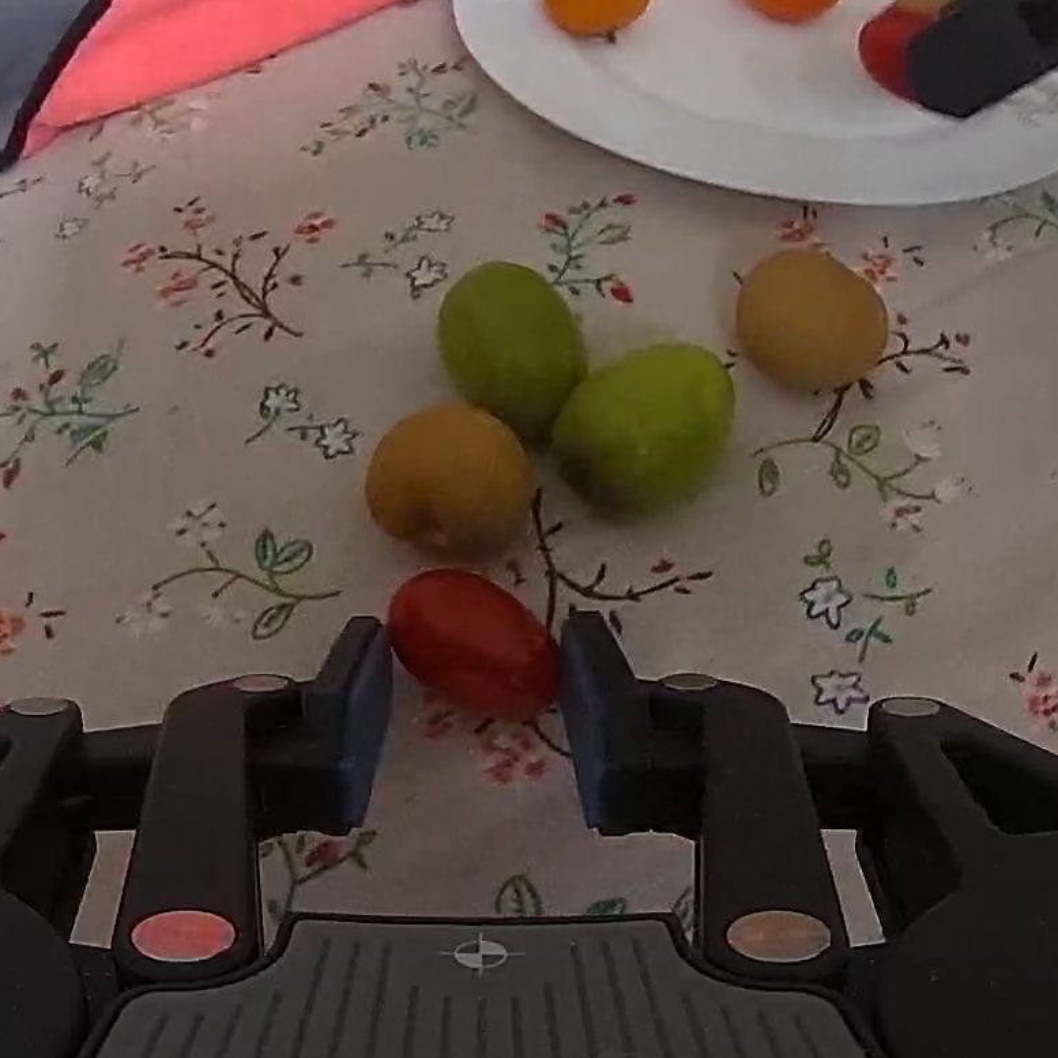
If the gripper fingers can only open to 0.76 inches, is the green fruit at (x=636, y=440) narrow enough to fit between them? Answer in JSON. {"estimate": false}
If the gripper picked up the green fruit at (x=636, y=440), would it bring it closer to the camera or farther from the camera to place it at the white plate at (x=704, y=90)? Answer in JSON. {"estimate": "farther"}
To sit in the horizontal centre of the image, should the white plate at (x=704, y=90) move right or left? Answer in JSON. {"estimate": "left"}
